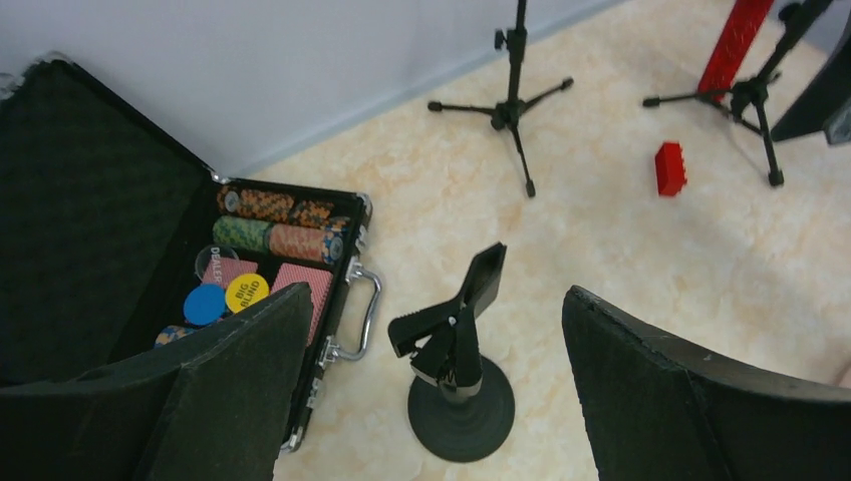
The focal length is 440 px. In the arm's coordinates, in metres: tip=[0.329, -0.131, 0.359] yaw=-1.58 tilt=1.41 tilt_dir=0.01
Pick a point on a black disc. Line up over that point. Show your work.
Black disc: pixel (462, 431)
Spot straight below the gripper: (448, 360)
Gap right in the picture ≈ -0.003 m
Gap up in the picture ≈ -0.003 m
Picture right, in the arm's axes = (cos(yaw), sin(yaw)) = (cos(-1.58), sin(-1.58)) = (-0.009, -1.000)
Picture up, in the arm's axes = (-sin(yaw), cos(yaw)) = (1.000, -0.009)
Move = gap right × picture right + gap up × picture up = -0.003 × (-0.009, -1.000) + (-0.003) × (1.000, -0.009) = (-0.003, 0.003) m
Target = tip + move = (0.329, -0.131) + (-0.003, 0.003) = (0.326, -0.128) m
Distance to move = √((-0.003)² + 0.003²) = 0.004 m
Lined up before the move (within 0.02 m)? 0.004 < 0.02, so yes
